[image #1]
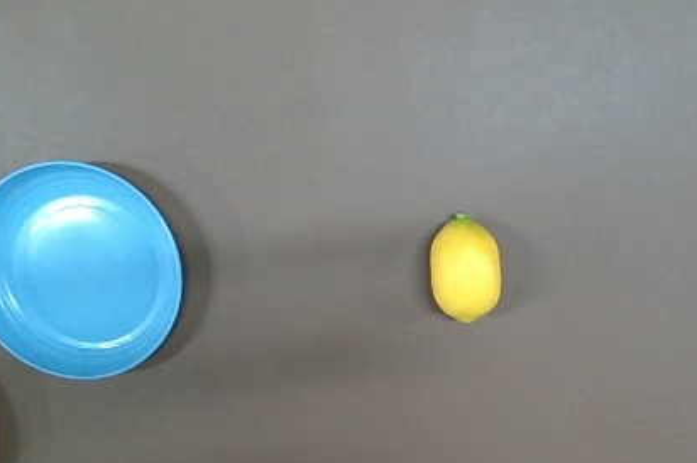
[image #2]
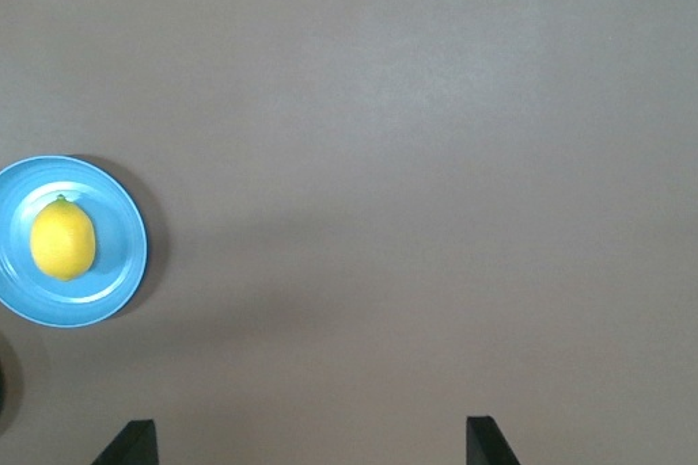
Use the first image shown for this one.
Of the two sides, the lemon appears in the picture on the right.
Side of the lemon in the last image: left.
